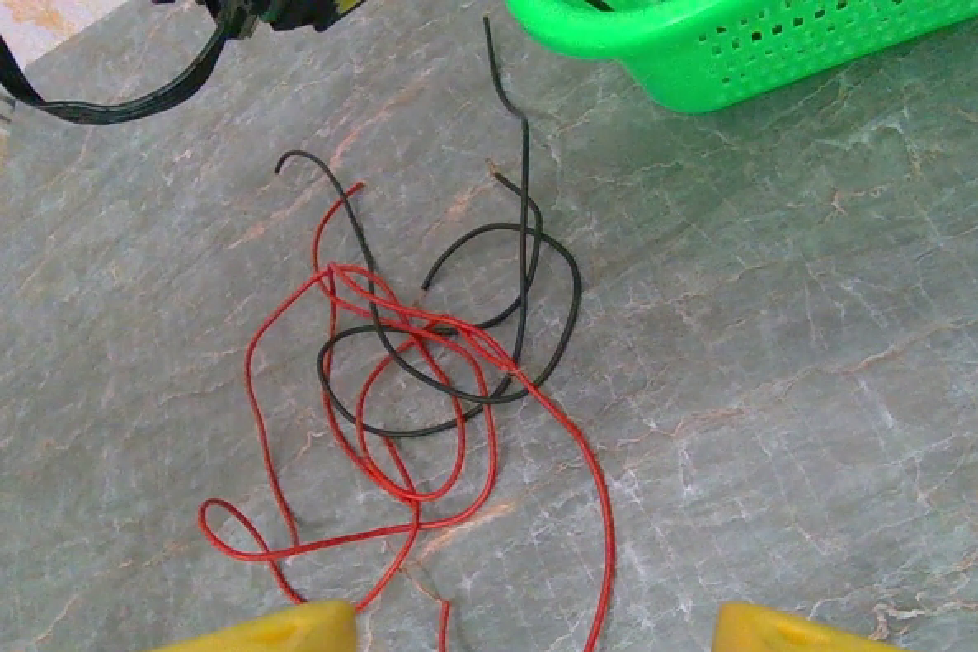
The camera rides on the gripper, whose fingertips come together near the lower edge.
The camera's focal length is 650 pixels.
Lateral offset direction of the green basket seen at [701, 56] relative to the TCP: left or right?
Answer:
Right
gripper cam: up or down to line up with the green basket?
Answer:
Up
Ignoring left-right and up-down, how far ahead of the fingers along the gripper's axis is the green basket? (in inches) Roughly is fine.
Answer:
8 in
